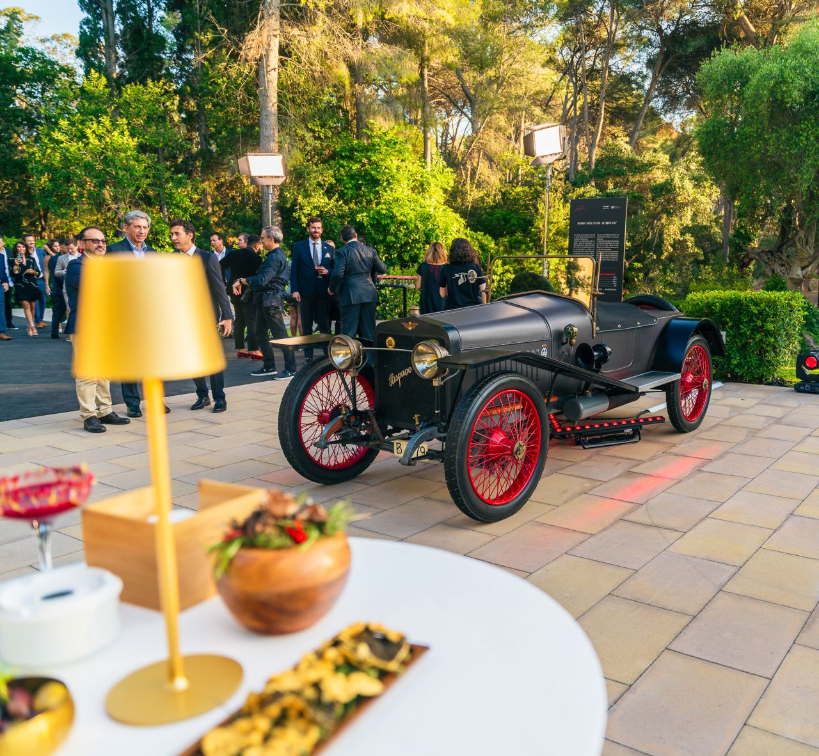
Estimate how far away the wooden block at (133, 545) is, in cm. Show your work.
Edges: (82, 508), (256, 507)
True size ≈ 37.6 cm
Size in pixels = √((256 − 82)² + (508 − 507)²) = 174 px
Focal length ≈ 660 px
Distance = focal length × true size ÷ size in pixels = 660 × 37.6 ÷ 174 = 142.6 cm
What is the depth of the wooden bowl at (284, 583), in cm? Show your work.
Edges: (216, 584), (351, 562)
True size ≈ 25.5 cm
Size in pixels = √((351 − 216)² + (584 − 562)²) = 137 px
Distance = focal length × true size ÷ size in pixels = 660 × 25.5 ÷ 137 = 122.8 cm
